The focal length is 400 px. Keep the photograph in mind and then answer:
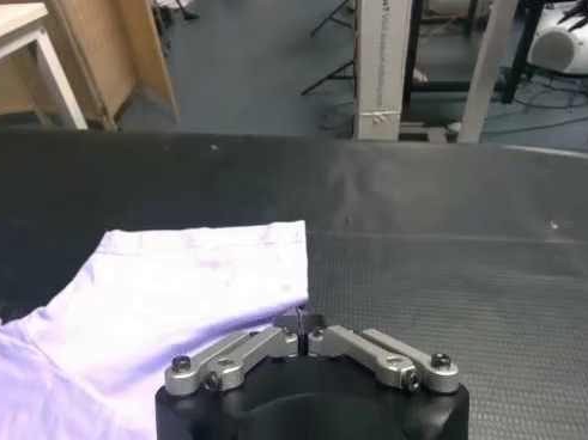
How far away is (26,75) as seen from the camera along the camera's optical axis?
6.347ft

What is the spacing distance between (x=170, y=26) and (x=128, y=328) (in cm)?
372.5

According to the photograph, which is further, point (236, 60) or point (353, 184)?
point (236, 60)

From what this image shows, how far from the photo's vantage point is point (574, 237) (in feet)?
0.896

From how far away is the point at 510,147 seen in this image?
353 mm

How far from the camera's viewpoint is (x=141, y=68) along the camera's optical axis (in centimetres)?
209.2

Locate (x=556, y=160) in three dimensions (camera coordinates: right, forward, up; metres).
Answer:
(0.219, 0.336, 0.049)

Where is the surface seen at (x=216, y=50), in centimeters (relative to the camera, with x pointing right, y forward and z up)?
(-57.3, 287.4, 123.9)

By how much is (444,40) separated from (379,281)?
2849mm

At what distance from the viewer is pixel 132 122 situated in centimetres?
208.5

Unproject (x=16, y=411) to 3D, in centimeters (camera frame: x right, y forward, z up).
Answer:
(-14.9, 20.1, -10.3)

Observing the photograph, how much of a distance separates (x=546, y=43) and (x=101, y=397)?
8.489 feet

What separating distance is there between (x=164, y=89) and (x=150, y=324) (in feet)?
6.489

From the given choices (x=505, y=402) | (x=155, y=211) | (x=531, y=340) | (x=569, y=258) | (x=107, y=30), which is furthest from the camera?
(x=107, y=30)

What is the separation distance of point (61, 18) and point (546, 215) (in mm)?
1951

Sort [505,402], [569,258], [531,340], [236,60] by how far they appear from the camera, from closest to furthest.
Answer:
[505,402] → [531,340] → [569,258] → [236,60]

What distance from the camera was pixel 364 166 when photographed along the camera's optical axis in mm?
347

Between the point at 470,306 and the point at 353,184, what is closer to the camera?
the point at 470,306

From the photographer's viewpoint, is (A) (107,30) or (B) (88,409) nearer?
(B) (88,409)

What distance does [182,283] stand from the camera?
25.9cm

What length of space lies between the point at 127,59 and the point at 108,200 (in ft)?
6.916

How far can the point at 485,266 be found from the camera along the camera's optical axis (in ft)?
0.852

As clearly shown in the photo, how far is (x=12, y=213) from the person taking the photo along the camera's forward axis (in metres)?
0.329
